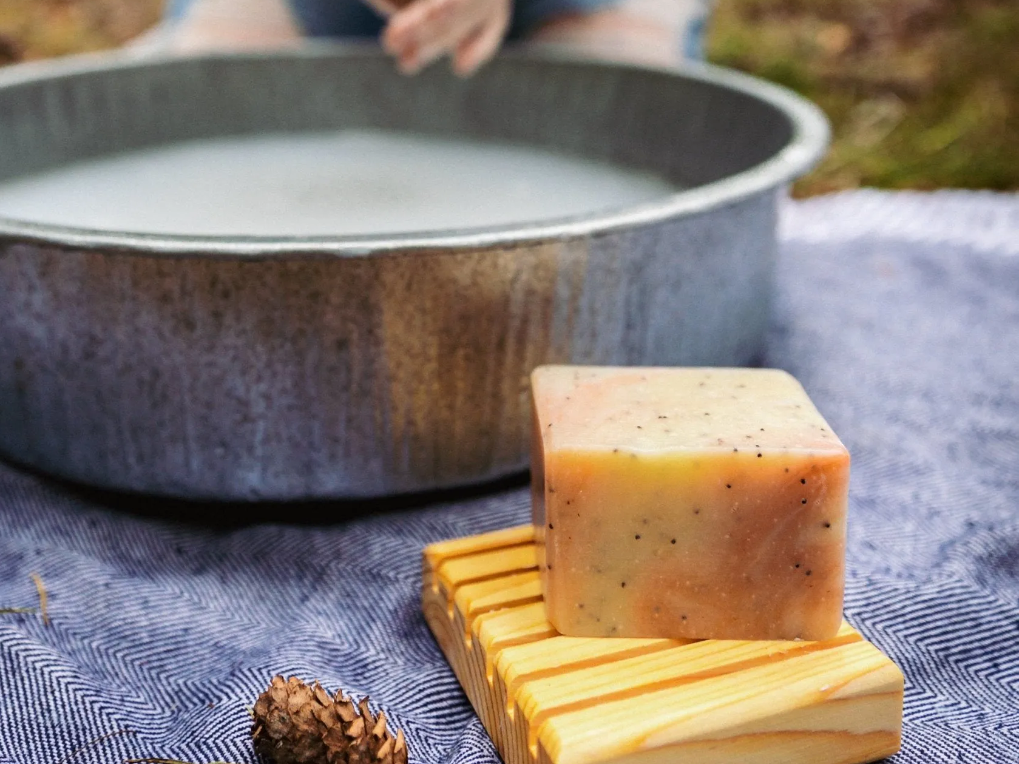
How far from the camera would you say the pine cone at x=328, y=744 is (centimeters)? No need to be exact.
44 cm
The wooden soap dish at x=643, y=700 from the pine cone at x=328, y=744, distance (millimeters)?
74 mm
